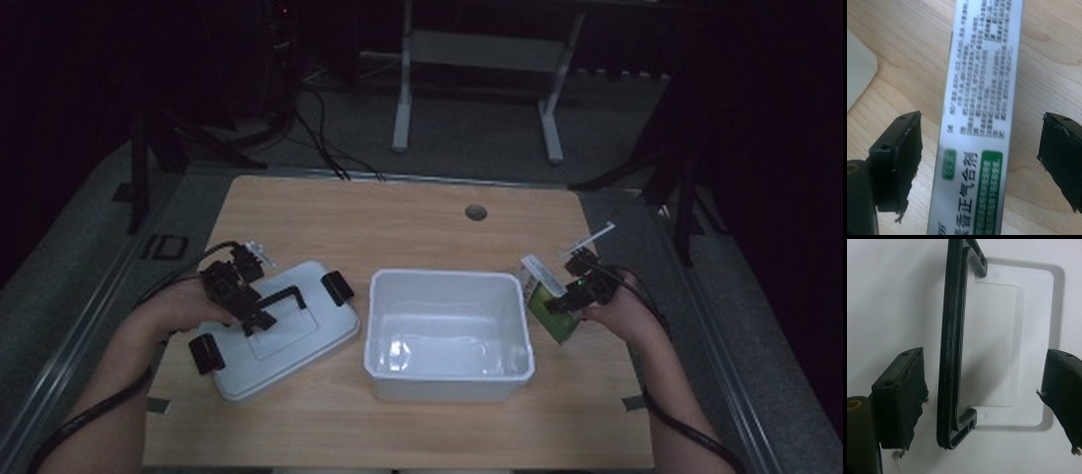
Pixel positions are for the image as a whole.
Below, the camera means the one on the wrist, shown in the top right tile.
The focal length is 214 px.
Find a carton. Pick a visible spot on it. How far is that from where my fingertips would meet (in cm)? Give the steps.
Where the fingertips would meet: pixel (977, 129), depth ≈ 11.2 cm
Carton: pixel (983, 73), depth ≈ 8.2 cm
Forward = object depth − fingertip depth = 8.2 − 11.2 = -3.0 cm
Right of the fingertips ≈ 0.0 cm
Down from the fingertips ≈ -2.3 cm
Total distance = √(forward² + right² + down²) = √((-3.0)² + 0.0² + (-2.3)²) = 3.8 cm
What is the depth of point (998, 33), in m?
0.084
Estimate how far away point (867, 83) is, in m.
0.172
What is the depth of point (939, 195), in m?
0.080
